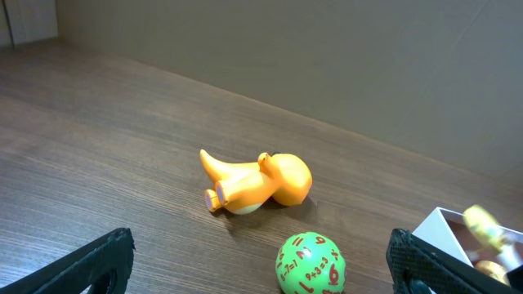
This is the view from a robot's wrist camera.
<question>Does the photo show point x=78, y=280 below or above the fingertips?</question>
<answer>below</answer>
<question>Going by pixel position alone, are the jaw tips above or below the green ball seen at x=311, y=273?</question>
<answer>above</answer>
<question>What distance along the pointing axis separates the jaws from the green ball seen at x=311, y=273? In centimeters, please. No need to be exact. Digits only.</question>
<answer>8</answer>
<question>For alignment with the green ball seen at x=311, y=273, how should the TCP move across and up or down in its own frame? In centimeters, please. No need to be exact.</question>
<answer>right 4 and down 12</answer>
